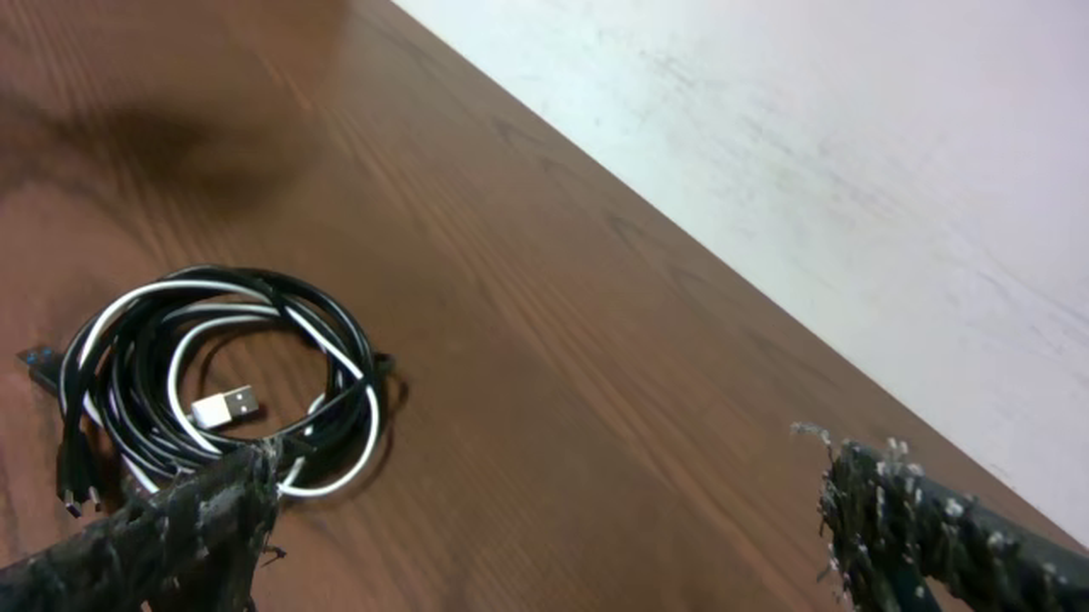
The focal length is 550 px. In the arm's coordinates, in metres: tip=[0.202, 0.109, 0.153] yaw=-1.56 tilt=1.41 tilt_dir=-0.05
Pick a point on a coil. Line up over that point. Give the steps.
Coil: at (215, 400)
Where the gripper would land: below the image
Offset right in the image ≈ -0.106 m
Offset up in the image ≈ 0.129 m
Image right, in the arm's axes = (cos(yaw), sin(yaw)) = (cos(-1.56), sin(-1.56)) = (0.011, -1.000)
Image up, in the arm's axes = (-sin(yaw), cos(yaw)) = (1.000, 0.011)
Move = offset right × image right + offset up × image up = -0.106 × (0.011, -1.000) + 0.129 × (1.000, 0.011) = (0.128, 0.107) m
Goal = tip + move = (0.202, 0.109) + (0.128, 0.107) = (0.330, 0.216) m
Distance to move = √(0.128² + 0.107²) = 0.167 m
Lined up before the move (within 0.02 m)? 0.167 ≥ 0.02, so no
